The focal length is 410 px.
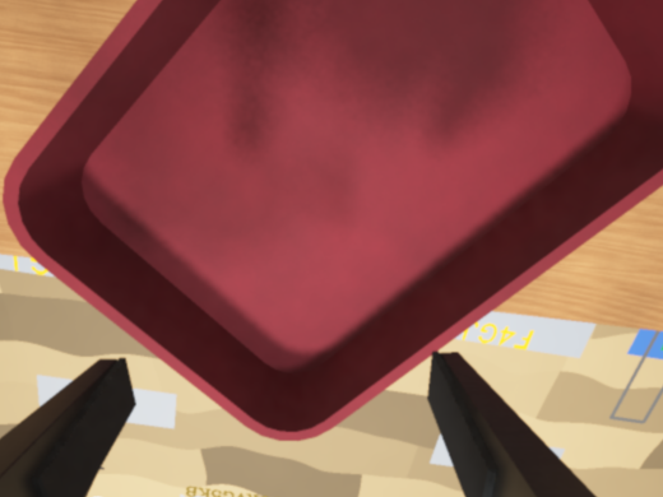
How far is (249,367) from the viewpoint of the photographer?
0.797 feet

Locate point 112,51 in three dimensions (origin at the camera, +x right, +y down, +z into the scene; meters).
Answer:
(-0.082, -0.074, 0.154)

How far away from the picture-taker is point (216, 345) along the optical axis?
0.760ft

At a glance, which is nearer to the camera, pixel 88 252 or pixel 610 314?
pixel 88 252

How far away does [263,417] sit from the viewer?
21.8 centimetres

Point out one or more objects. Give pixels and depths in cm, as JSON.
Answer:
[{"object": "bin", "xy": [357, 157], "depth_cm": 22.2}]

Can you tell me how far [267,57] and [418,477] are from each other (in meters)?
0.30

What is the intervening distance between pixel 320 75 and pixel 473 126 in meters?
0.08

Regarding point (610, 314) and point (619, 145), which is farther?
point (610, 314)

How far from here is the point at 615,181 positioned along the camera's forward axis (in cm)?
19.3

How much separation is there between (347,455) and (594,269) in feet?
0.67

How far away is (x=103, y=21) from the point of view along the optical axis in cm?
19.9

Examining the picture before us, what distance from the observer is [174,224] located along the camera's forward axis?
0.23 m

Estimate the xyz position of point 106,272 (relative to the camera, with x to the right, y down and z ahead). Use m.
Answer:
(-0.113, 0.012, 0.202)

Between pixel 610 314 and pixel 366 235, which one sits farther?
pixel 610 314

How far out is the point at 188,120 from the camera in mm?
212

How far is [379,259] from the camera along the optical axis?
241 mm

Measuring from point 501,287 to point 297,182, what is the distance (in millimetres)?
115
